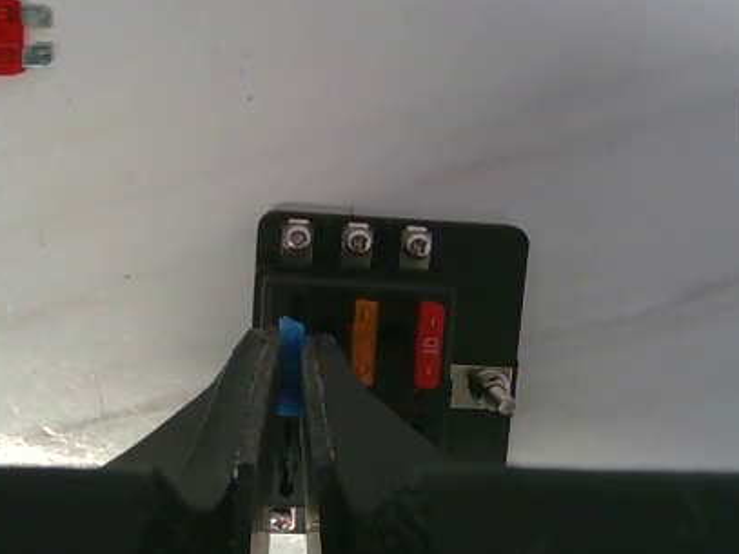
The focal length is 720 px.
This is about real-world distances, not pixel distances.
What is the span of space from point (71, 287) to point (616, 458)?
159mm

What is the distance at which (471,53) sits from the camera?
189 mm

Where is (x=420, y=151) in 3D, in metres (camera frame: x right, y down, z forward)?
(0.013, -0.033, 0.190)

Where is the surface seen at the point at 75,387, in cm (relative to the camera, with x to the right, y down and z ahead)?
(-7.8, 2.9, 18.4)

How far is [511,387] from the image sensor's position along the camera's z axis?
20.1 centimetres

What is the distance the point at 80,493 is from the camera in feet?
0.110

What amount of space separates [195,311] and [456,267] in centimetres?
7.0

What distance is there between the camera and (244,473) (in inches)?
3.23

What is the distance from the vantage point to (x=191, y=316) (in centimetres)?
18.6

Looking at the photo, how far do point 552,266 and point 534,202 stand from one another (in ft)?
0.060

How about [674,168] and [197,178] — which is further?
[674,168]

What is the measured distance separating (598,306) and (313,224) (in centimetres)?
8.3

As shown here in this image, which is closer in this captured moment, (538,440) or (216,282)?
(216,282)

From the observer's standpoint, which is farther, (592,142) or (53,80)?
(592,142)

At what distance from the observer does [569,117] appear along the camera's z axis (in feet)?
0.641

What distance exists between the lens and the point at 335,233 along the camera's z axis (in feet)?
0.605

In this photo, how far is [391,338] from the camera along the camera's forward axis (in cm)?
17.9

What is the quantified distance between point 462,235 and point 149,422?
9.7cm

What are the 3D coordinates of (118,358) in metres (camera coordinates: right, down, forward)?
(-0.066, 0.022, 0.184)

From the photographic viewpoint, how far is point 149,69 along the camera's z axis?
6.91 inches
